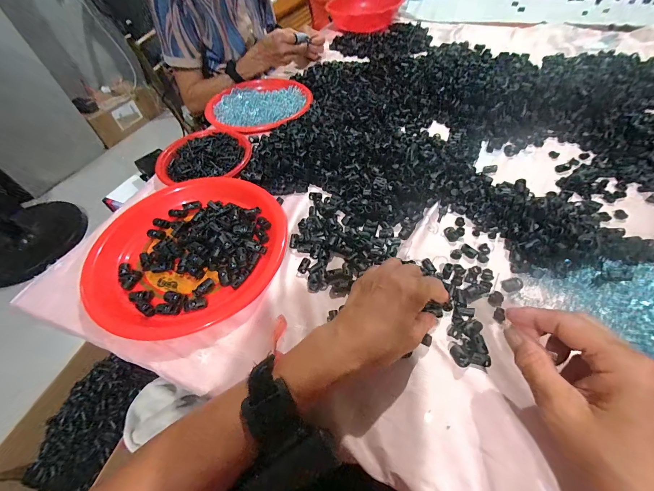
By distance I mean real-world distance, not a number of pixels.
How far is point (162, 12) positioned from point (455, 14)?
830 mm

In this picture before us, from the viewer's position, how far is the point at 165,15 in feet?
2.076

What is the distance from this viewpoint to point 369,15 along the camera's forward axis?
0.862 m

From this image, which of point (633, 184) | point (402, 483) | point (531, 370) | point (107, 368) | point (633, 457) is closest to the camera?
point (633, 457)

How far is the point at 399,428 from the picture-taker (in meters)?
0.259

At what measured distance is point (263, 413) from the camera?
0.737 feet

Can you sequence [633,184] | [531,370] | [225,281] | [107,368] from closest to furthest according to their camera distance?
1. [531,370]
2. [225,281]
3. [633,184]
4. [107,368]

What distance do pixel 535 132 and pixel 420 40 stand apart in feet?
1.494

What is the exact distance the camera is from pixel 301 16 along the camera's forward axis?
1.563m

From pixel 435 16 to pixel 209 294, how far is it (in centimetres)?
106.1

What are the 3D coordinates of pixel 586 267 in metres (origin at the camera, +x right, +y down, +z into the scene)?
(0.297, 0.025, 0.327)

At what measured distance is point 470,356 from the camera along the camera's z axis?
28.3 cm

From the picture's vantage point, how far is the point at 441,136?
52.0 cm

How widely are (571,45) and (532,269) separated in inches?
27.73

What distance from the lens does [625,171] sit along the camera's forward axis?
1.408 ft

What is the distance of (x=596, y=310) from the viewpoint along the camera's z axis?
1.008 feet

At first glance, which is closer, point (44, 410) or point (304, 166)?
point (304, 166)

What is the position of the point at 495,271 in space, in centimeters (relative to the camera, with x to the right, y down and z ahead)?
(20.7, 3.2, 35.1)

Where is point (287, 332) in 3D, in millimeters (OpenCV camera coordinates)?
(-44, 97, 317)

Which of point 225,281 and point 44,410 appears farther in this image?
point 44,410

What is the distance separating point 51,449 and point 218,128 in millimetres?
740

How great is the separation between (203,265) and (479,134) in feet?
1.649

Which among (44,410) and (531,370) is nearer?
(531,370)
